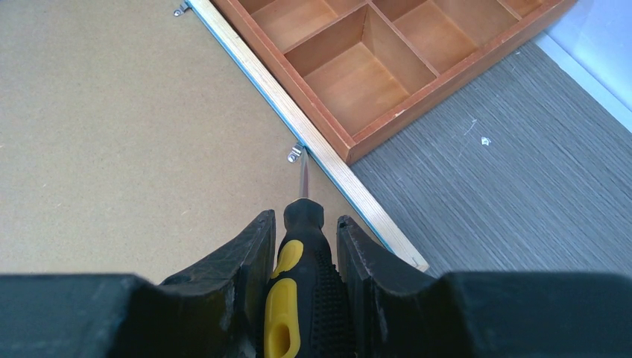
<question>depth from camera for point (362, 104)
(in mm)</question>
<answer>Roughly 275 mm.</answer>
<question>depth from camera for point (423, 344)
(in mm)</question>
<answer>Roughly 47 mm.</answer>
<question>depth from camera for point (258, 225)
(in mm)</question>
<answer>Roughly 129 mm.</answer>
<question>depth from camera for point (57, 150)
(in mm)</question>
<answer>Roughly 256 mm.</answer>
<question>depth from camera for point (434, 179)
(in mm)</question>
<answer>Roughly 262 mm.</answer>
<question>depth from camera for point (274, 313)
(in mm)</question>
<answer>Roughly 101 mm.</answer>
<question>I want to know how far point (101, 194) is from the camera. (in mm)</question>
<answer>247 mm.</answer>
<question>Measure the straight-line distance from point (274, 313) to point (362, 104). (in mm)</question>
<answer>My estimate is 212 mm.</answer>
